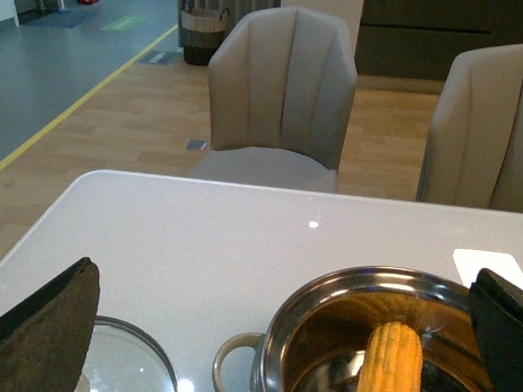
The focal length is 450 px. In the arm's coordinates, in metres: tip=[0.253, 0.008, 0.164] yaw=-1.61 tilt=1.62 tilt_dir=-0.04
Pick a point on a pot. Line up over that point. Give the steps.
Pot: at (308, 357)
Going straight down, the gripper lands: below the picture
Gap right in the picture ≈ 0.062 m
Gap up in the picture ≈ 0.208 m
Picture right, in the arm's axes = (cos(yaw), sin(yaw)) = (cos(-1.61), sin(-1.61)) = (-0.039, -0.999)
Picture up, in the arm's axes = (-sin(yaw), cos(yaw)) = (0.999, -0.039)
Move = gap right * picture right + gap up * picture up = 0.062 * (-0.039, -0.999) + 0.208 * (0.999, -0.039) = (0.205, -0.070) m
New position = tip + move = (0.253, 0.008) + (0.205, -0.070) = (0.458, -0.062) m
Distance to move = sqrt(0.205^2 + (-0.070)^2) = 0.217 m
Lined up to begin with (within 0.02 m)? 0.217 >= 0.02, so no
